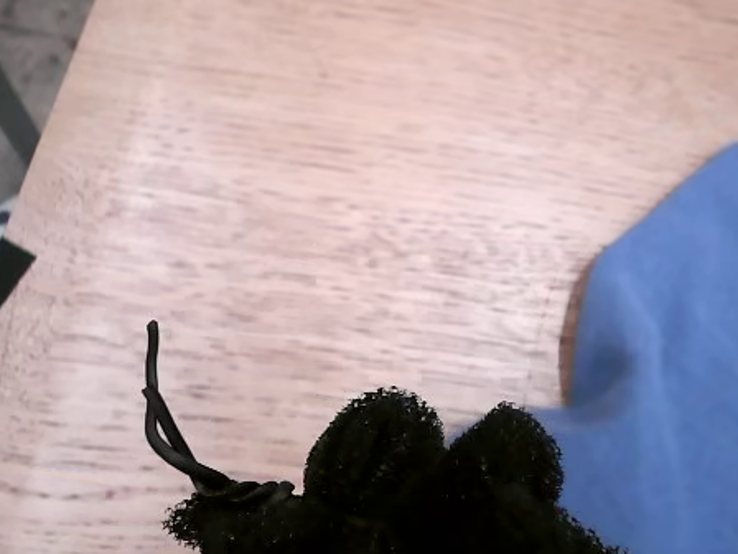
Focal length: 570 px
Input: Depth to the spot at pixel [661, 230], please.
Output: Somewhere near 17.3cm.
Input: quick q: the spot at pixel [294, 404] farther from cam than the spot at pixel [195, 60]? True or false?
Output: false
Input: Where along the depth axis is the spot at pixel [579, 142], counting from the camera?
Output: 18.3cm.
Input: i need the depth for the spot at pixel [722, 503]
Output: I'd say 14.8cm.
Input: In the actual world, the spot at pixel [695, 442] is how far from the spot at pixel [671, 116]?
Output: About 11.1cm.
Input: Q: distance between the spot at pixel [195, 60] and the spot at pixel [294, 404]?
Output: My estimate is 10.9cm.
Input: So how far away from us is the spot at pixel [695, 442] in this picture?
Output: The spot at pixel [695, 442] sits about 15.2cm away.
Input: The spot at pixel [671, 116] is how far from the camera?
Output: It's 19.1cm away.
